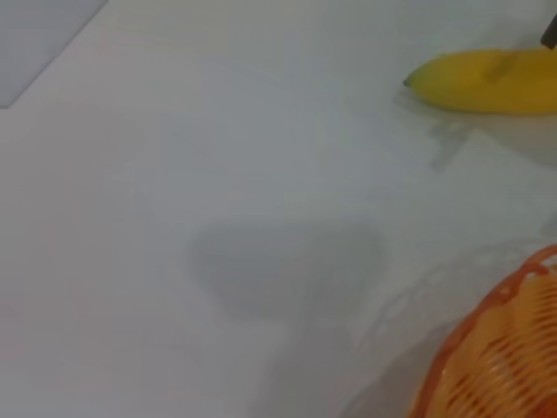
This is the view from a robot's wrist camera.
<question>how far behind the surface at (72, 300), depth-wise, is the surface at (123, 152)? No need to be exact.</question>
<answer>about 5 cm</answer>
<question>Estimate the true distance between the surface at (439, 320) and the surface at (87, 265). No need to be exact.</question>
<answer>about 20 cm</answer>
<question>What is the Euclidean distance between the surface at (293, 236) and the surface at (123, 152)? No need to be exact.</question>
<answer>about 13 cm</answer>
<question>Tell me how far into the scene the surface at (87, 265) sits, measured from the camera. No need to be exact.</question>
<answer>about 31 cm</answer>
